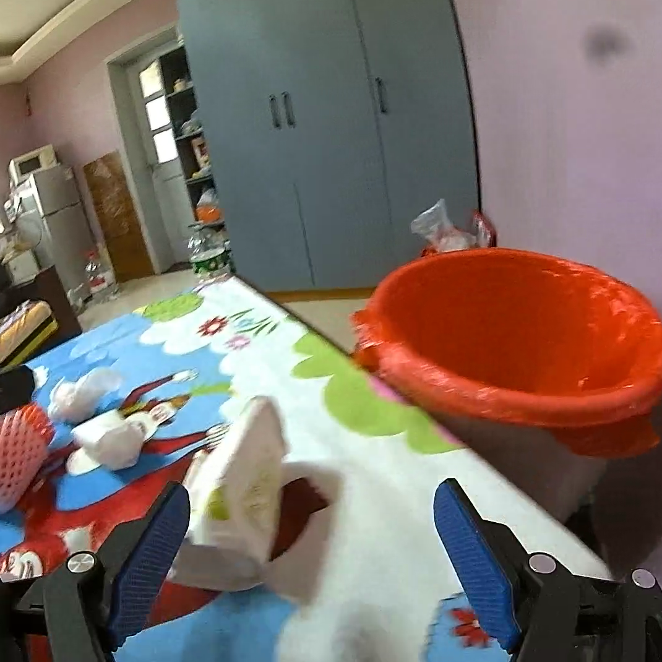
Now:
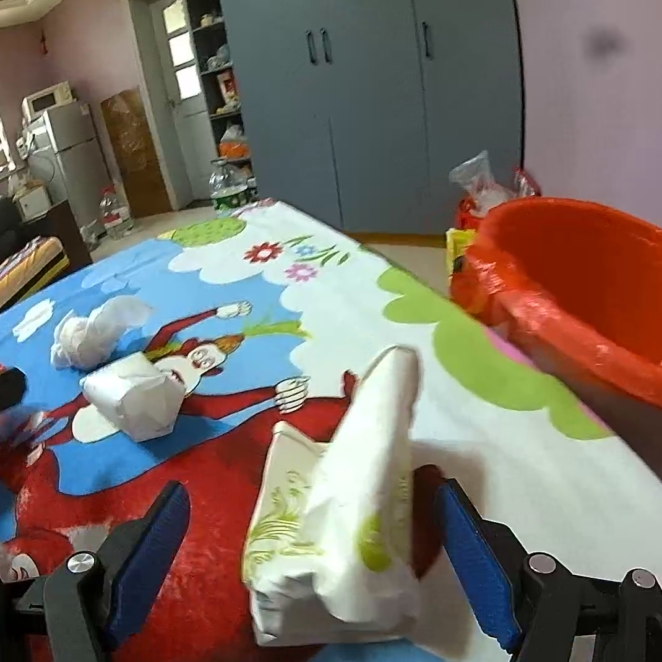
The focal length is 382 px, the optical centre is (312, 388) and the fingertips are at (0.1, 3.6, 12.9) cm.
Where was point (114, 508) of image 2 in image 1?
[96, 519]
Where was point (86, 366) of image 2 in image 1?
[75, 421]
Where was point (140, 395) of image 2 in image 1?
[111, 438]
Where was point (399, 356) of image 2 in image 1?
[259, 400]
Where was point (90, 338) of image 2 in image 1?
[79, 400]
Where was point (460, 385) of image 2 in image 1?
[336, 421]
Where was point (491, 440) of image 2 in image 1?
[353, 458]
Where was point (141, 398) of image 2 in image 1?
[112, 440]
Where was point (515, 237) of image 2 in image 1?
[417, 293]
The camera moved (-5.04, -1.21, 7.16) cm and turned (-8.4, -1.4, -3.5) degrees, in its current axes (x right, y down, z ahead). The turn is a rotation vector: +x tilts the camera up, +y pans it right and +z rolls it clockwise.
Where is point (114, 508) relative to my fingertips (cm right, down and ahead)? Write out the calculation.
Match in image 1: (96, 519)
Lens distortion: too large to triangulate
Estimated depth ≈ 15.4 cm
Right of the camera ≈ -9.2 cm
Down from the camera ≈ 5.6 cm
From the fingertips = (right, down, depth) − fingertips = (-9.2, 5.6, 15.4) − (0.1, 3.6, 12.9) = (-9.3, 2.0, 2.5) cm
Would the fingertips close on that exact spot? no
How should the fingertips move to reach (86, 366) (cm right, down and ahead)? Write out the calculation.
Match in image 1: (75, 421)
Lens distortion: too large to triangulate
Estimated depth ≈ 22.8 cm
Right of the camera ≈ -15.5 cm
Down from the camera ≈ -1.5 cm
From the fingertips = (right, down, depth) − fingertips = (-15.5, -1.5, 22.8) − (0.1, 3.6, 12.9) = (-15.6, -5.1, 9.9) cm
Would the fingertips close on that exact spot? no
